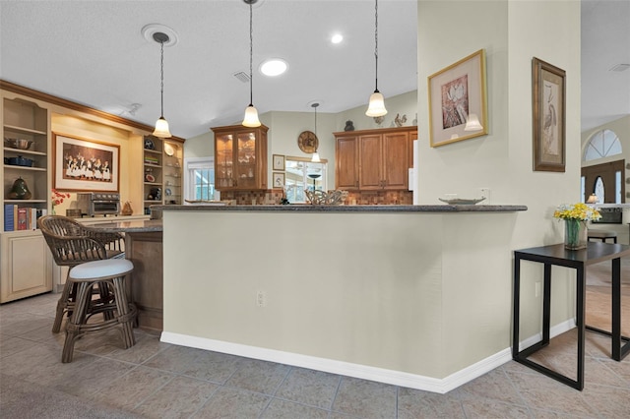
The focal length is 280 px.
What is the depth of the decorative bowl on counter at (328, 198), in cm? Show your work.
Opposite edges: (306, 197), (346, 197)
Physical size ≈ 30.4 cm
Apparent size = 346 − 306 = 40 px
Depth = focal length × physical size ÷ apparent size = 280 × 30.4 ÷ 40 = 212.8 cm
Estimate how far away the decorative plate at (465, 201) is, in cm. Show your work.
Opposite edges: (439, 200), (485, 199)
Physical size ≈ 29.5 cm
Apparent size = √((485 − 439)² + (200 − 199)²) = 46 px
Depth = focal length × physical size ÷ apparent size = 280 × 29.5 ÷ 46 = 179.6 cm
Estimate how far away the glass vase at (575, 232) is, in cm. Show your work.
Opposite edges: (575, 219), (575, 250)
Physical size ≈ 21.1 cm
Apparent size = 250 − 219 = 31 px
Depth = focal length × physical size ÷ apparent size = 280 × 21.1 ÷ 31 = 190.6 cm
